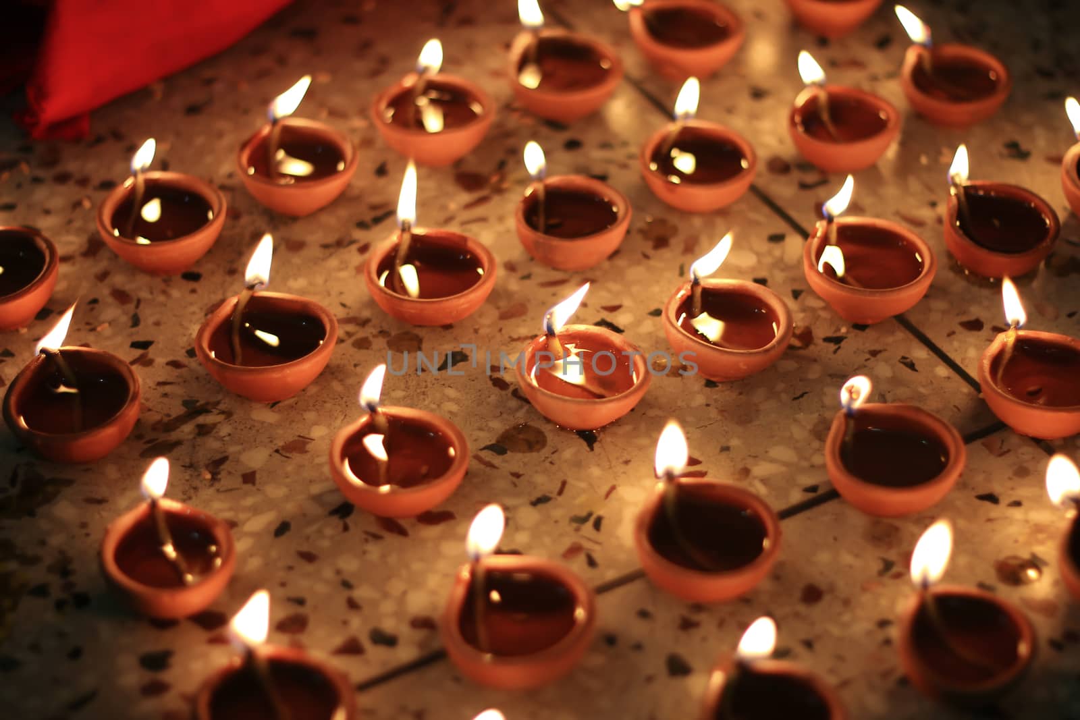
Physically, the clay oil lamp near column 959, row 633 is about 7 cm in length.
Physically, the lit flame near column 932, row 554 is about 3 cm in length.
From where the picture was taken, the orange clay bowl near column 518, row 664 is about 65 cm away.
